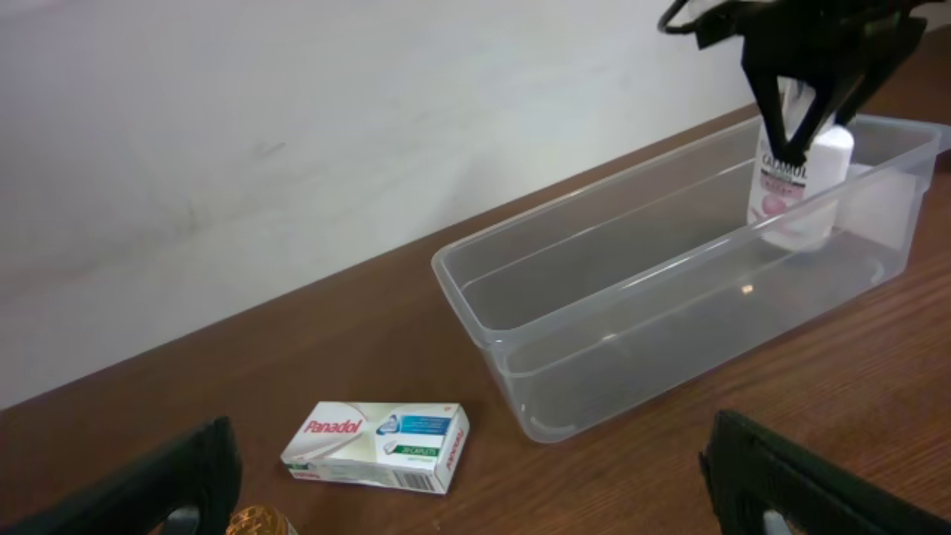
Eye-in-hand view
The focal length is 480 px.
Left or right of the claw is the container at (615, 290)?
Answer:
Right.
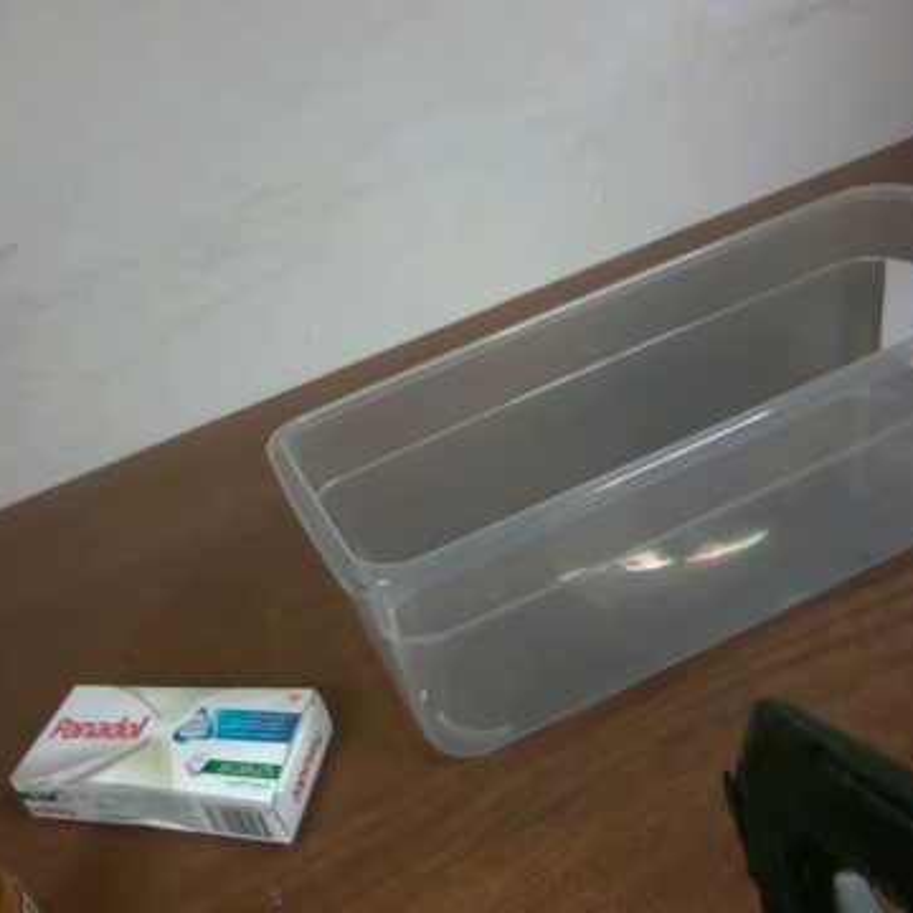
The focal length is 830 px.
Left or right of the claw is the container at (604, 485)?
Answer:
Right.
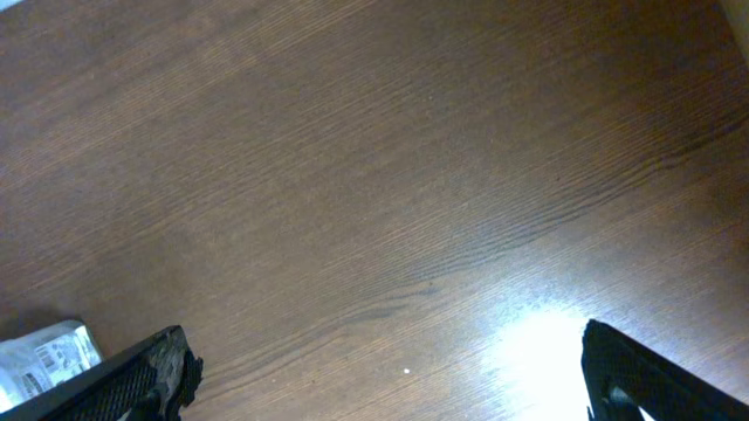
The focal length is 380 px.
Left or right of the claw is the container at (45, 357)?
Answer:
Left.
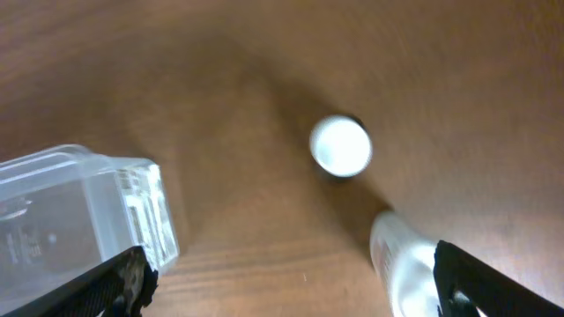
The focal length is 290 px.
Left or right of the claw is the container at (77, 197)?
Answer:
Left.
